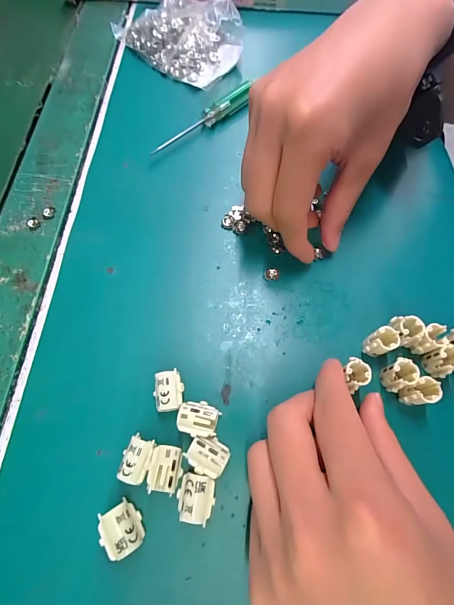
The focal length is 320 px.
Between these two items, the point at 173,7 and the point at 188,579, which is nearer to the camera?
the point at 188,579

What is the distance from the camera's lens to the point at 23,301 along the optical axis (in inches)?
8.37

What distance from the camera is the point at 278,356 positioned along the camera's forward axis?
8.04 inches

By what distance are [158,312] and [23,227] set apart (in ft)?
0.407

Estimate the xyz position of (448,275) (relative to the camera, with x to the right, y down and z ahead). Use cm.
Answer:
(15.8, -1.9, 22.5)

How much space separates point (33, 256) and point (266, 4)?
1.170ft

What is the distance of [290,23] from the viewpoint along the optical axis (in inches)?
13.83

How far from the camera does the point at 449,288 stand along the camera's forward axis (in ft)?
0.728

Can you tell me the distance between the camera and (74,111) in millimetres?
280

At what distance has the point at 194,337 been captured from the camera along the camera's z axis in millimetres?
208

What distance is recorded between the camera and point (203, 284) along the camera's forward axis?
0.223 m

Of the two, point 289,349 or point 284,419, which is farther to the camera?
point 289,349

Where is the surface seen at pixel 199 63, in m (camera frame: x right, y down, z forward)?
(-0.026, -0.228, 0.300)

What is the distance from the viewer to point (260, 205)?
0.636ft

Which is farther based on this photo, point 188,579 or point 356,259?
point 356,259

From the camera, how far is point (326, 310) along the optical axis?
8.54 inches

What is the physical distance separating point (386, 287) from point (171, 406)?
166 mm

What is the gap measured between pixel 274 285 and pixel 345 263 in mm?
56

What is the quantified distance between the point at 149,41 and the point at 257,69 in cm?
14.4

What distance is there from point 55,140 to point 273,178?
20.4 centimetres

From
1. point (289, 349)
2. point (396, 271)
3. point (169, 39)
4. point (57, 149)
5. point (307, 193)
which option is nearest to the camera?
point (307, 193)

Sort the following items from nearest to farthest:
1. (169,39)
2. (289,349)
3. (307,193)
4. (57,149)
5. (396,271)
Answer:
(307,193) < (289,349) < (396,271) < (57,149) < (169,39)

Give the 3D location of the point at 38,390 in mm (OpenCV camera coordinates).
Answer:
(-115, 53, 191)
